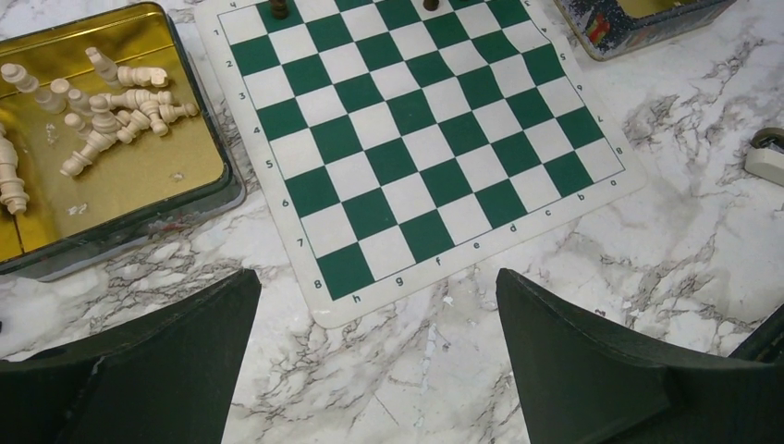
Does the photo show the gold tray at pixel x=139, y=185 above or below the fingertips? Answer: In the photo, the gold tray at pixel x=139, y=185 is above the fingertips.
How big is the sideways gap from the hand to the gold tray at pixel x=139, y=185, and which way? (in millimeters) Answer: Maybe 203 mm to the left.
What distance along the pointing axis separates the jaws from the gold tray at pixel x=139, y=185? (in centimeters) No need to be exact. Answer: About 16 cm.
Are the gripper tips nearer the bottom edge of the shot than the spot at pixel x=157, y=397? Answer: No.
